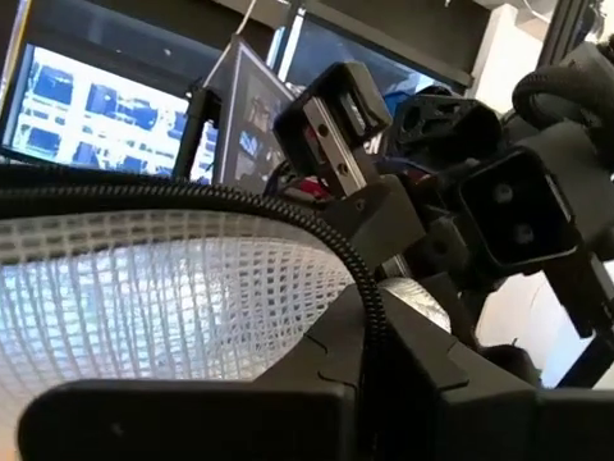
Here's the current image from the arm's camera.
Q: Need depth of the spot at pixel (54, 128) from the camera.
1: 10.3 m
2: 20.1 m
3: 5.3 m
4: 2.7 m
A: 4
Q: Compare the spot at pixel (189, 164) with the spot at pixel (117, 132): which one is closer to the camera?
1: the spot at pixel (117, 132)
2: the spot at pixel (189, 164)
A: 2
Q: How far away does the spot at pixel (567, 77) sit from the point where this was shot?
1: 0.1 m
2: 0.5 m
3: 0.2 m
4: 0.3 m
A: 3
